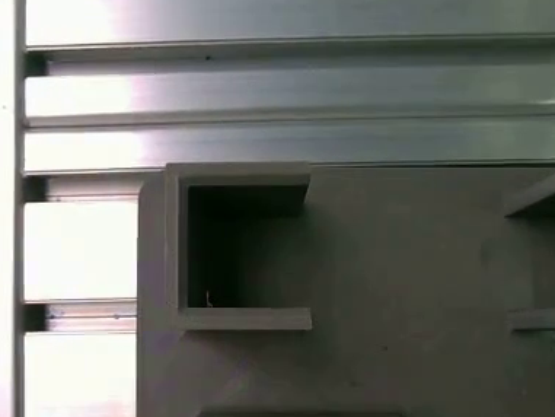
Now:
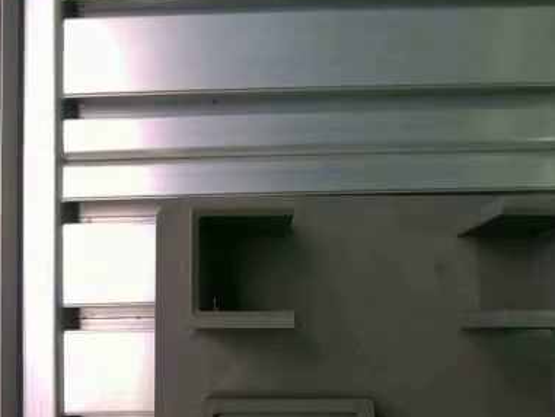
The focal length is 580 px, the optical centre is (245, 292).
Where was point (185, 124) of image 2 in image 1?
[172, 83]
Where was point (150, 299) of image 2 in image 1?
[131, 294]
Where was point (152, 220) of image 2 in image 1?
[133, 199]
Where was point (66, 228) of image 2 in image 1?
[28, 207]
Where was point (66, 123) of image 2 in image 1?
[28, 81]
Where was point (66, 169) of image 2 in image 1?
[28, 137]
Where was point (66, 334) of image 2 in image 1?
[28, 336]
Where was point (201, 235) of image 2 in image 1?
[191, 211]
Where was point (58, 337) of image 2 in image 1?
[18, 339]
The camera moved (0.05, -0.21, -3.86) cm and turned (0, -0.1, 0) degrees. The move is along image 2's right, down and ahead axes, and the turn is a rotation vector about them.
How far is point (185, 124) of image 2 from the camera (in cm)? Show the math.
Match in image 1: (172, 83)
Lens distortion: small
With the camera's turn undone = (172, 83) rotated by (0, 0.1, 0) degrees = (173, 83)
Disparity in y = 83 - 124 = -41 px
Pixels from centre = 83 - 292 = -209 px
Depth = (focal length * move down - pixels from centre * move ahead) / disparity = (580 * (-0.21) - (-209) * (-3.86)) / (-41) = (-121.8 - 806.74) / (-41) = -928.54 / (-41) = 22.6 cm
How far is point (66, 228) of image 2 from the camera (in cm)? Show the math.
Match in image 1: (28, 207)
Lens distortion: small
With the camera's turn undone = (28, 207) rotated by (0, 0.1, 0) degrees = (29, 207)
Disparity in x = 29 - 66 = -37 px
Pixels from centre = 29 - 245 = -216 px
Depth = (focal length * move right - pixels from centre * move ahead) / disparity = (580 * 0.05 - (-216) * (-3.86)) / (-37) = (29 - 833.76) / (-37) = -804.76 / (-37) = 21.8 cm
